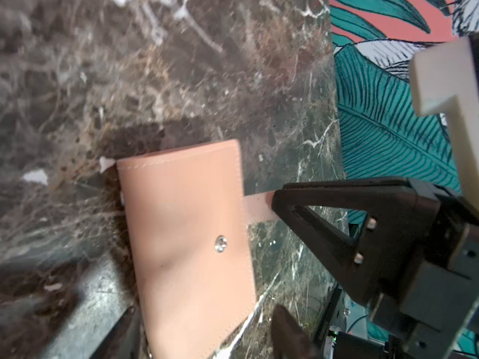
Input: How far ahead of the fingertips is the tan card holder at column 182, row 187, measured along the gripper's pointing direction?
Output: Something like 0.044 m.
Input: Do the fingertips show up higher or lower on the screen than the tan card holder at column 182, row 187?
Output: The fingertips are lower in the picture.
